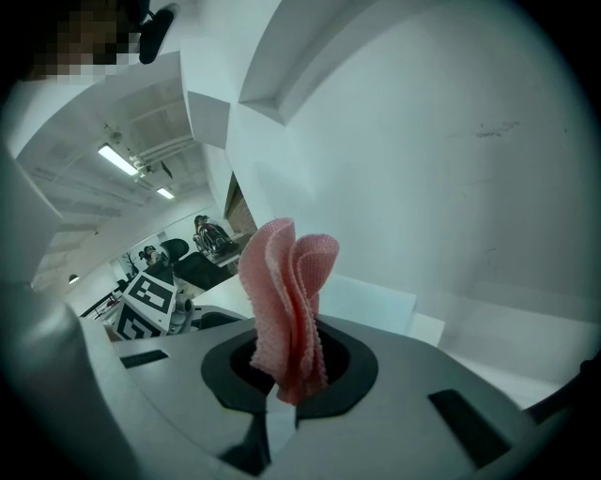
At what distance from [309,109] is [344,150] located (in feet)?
0.660

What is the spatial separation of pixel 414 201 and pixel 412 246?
0.124 m

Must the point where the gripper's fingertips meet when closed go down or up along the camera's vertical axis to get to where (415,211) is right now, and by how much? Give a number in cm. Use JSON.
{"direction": "up", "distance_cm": 12.5}

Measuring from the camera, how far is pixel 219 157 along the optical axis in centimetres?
117.3

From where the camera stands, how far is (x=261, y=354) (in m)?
0.066

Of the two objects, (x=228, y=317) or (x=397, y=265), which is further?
(x=397, y=265)

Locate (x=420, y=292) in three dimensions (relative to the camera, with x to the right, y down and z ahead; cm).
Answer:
(38.0, 16.5, 35.3)

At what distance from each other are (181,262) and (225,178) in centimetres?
95.4

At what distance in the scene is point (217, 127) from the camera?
541mm

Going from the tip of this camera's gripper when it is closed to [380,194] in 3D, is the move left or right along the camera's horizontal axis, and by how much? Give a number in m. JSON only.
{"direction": "right", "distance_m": 0.228}

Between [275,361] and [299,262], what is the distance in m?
0.066

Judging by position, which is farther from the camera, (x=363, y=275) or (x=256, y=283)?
(x=363, y=275)

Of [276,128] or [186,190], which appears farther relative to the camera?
[186,190]

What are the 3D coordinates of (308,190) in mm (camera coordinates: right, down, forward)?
(37, -216, 588)

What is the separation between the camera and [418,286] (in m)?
0.352

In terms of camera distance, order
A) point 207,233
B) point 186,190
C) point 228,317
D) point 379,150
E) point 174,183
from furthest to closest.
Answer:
point 186,190 → point 174,183 → point 207,233 → point 379,150 → point 228,317

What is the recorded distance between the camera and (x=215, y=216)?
481.6cm

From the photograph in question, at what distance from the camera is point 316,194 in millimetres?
560

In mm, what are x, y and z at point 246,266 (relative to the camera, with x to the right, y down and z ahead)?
(-37, 18, 93)

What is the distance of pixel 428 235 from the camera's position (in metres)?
0.278

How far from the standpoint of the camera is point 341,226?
532 millimetres

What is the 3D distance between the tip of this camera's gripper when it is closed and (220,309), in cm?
20.4

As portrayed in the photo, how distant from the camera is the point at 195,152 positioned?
255.3cm

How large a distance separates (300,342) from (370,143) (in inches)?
16.70

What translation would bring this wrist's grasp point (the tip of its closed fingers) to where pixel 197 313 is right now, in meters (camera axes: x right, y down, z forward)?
(-0.169, 0.073, 0.091)

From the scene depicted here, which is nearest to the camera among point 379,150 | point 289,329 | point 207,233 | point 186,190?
point 289,329

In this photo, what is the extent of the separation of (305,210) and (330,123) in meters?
0.338
